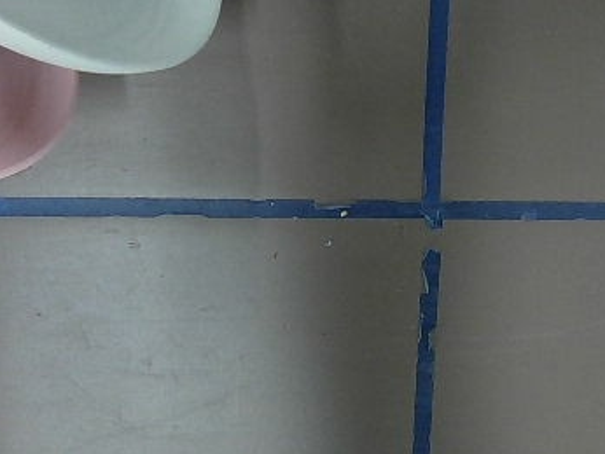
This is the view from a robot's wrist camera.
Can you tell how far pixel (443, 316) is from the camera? 0.448 m
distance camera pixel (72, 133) 0.415 m
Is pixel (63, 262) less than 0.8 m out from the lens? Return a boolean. true
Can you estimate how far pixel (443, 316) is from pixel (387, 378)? 0.046 m
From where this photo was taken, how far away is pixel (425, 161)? 0.429 m
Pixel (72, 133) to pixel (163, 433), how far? 0.172 m
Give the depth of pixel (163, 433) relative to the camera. 0.453 m
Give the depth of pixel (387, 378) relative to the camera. 0.454 m
